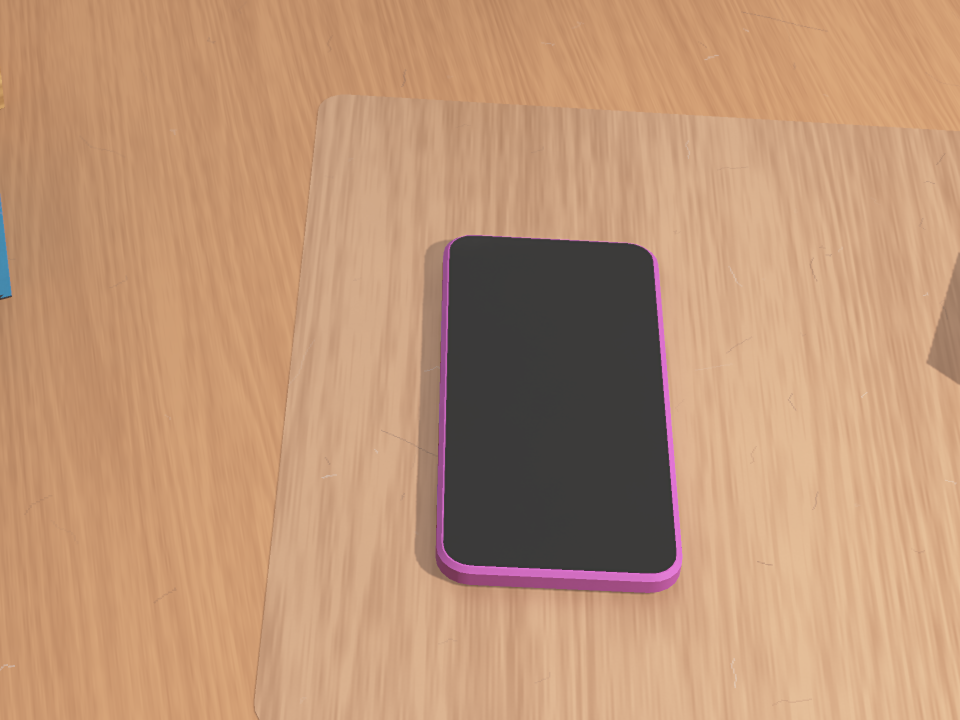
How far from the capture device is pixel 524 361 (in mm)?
718

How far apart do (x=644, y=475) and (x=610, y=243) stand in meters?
0.110

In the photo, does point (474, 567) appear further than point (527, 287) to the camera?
No

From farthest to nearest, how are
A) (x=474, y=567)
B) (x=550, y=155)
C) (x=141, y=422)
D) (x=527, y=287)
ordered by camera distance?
1. (x=550, y=155)
2. (x=527, y=287)
3. (x=141, y=422)
4. (x=474, y=567)

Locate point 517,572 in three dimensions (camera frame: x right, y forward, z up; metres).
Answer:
(0.011, 0.654, -0.063)

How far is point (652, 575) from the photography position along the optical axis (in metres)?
0.655

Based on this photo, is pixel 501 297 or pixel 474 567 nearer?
pixel 474 567

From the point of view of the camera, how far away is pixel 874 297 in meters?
0.764

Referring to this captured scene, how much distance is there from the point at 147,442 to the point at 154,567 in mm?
52

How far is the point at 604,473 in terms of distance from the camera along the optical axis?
0.684 meters

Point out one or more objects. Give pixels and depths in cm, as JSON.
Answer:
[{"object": "phone", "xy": [555, 418], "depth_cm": 70.0}]

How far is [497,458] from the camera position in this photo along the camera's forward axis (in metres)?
0.686

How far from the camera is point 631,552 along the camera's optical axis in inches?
26.03

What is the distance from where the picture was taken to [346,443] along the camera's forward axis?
0.697 m

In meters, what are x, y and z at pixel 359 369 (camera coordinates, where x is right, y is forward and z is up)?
(-0.040, 0.722, -0.003)

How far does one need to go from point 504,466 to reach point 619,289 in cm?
9.4

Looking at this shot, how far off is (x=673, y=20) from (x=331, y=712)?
36.8cm

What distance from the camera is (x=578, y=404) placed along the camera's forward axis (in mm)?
705
